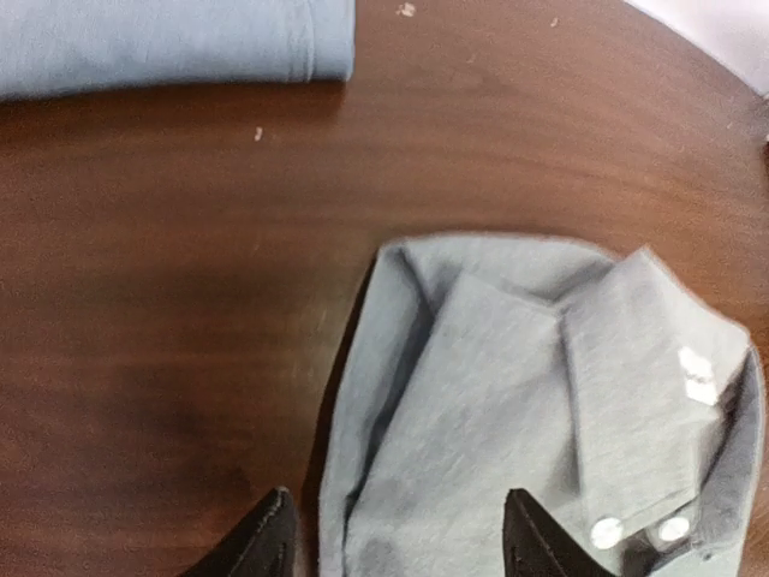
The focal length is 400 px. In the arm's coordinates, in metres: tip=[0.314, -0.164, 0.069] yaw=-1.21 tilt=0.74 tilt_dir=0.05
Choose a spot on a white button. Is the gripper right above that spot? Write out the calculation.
White button: at (607, 531)
Spot straight below the gripper: (362, 480)
Offset right in the image ≈ 0.089 m
Offset up in the image ≈ -0.026 m
Image right, in the arm's axes = (cos(yaw), sin(yaw)) = (cos(-1.21), sin(-1.21)) = (0.353, -0.936)
Image up, in the arm's axes = (-sin(yaw), cos(yaw)) = (0.936, 0.353)
Move = offset right × image right + offset up × image up = 0.089 × (0.353, -0.936) + (-0.026) × (0.936, 0.353) = (0.007, -0.092) m
New position = tip + move = (0.314, -0.164) + (0.007, -0.092) = (0.321, -0.256) m
Distance to move = √(0.007² + (-0.092)²) = 0.092 m
Lined up (within 0.02 m)? 0.092 ≥ 0.02, so no
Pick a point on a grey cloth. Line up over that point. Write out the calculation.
Grey cloth: at (550, 367)
Spot straight below the gripper: (362, 480)
Offset right in the image ≈ 0.067 m
Offset up in the image ≈ 0.041 m
Image right, in the arm's axes = (cos(yaw), sin(yaw)) = (cos(-1.21), sin(-1.21)) = (0.353, -0.936)
Image up, in the arm's axes = (-sin(yaw), cos(yaw)) = (0.936, 0.353)
Move = offset right × image right + offset up × image up = 0.067 × (0.353, -0.936) + 0.041 × (0.936, 0.353) = (0.062, -0.048) m
New position = tip + move = (0.314, -0.164) + (0.062, -0.048) = (0.376, -0.212) m
Distance to move = √(0.062² + (-0.048)²) = 0.078 m
Lined up already (within 0.02 m)? 0.078 ≥ 0.02, so no
